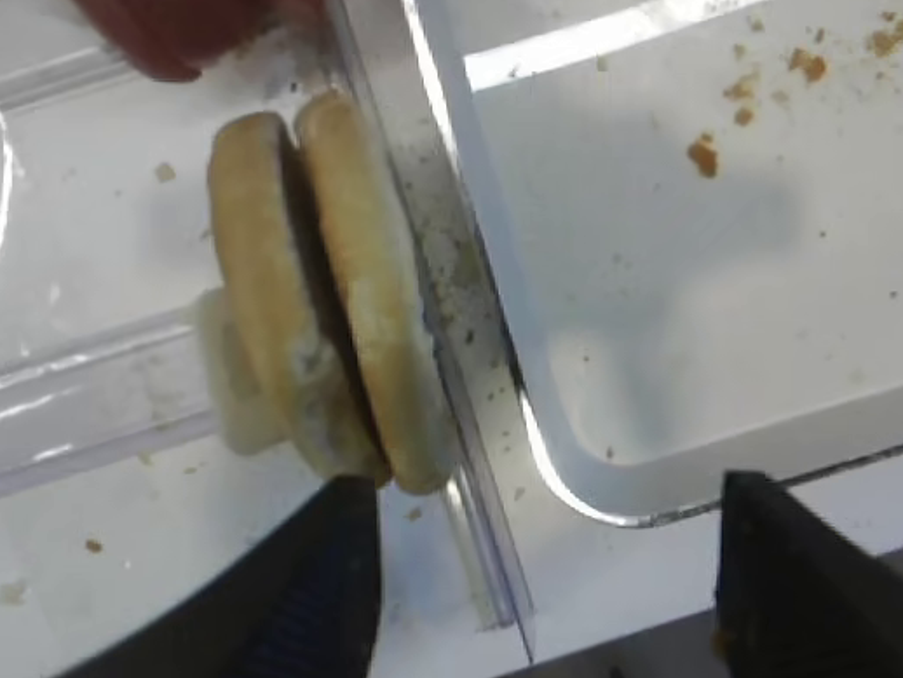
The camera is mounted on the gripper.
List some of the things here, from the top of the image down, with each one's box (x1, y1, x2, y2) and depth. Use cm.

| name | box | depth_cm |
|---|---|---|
| brown crumb | [788, 47, 826, 84] | 24.4 |
| brown crumb | [723, 71, 758, 101] | 24.4 |
| brown crumb | [687, 132, 718, 178] | 24.6 |

